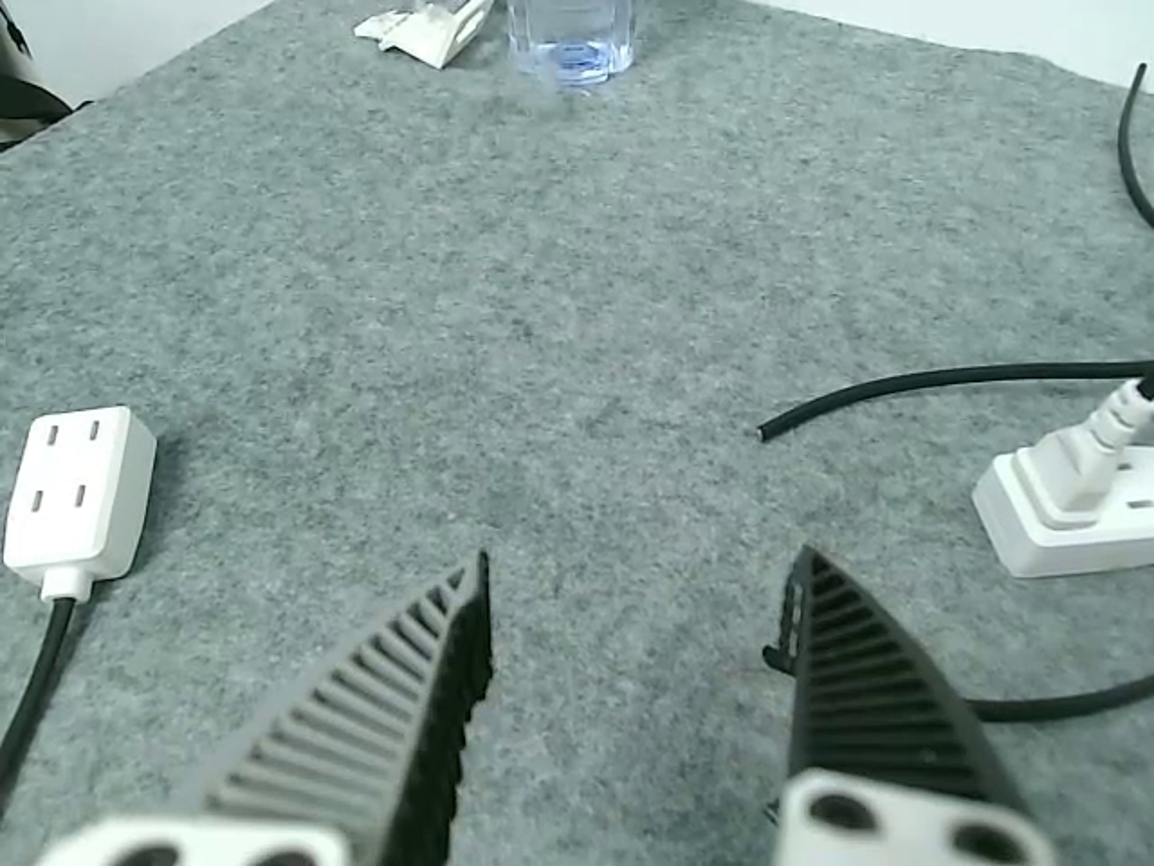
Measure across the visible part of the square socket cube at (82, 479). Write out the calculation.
Real size ≈ 5.6 cm
Opposite edges: (59, 597), (97, 408)
Apparent size = √((97 − 59)² + (597 − 408)²) = 193 px
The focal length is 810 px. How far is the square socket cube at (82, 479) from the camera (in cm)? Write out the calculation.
Distance from the camera = focal length × real size ÷ apparent size = 810 × 5.6 ÷ 193 = 23.5 cm
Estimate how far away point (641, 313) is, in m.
0.290
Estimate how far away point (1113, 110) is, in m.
0.364
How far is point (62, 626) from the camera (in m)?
0.215
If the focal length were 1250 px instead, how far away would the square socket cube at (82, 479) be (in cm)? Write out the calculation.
Distance from the camera = focal length × real size ÷ apparent size = 1250 × 5.6 ÷ 193 = 36.3 cm
